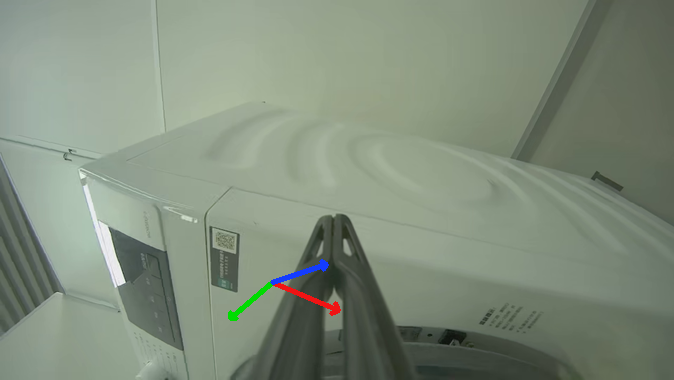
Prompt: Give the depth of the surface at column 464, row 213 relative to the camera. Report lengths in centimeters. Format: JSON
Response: {"result_cm": 24.2}

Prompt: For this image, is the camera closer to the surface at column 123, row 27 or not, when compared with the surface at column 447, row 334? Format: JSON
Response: {"result": false}

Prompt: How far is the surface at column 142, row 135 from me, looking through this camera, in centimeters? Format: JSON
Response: {"result_cm": 60.9}

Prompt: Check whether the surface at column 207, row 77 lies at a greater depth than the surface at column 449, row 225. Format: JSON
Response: {"result": true}

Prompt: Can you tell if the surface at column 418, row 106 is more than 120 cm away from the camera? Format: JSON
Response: {"result": false}

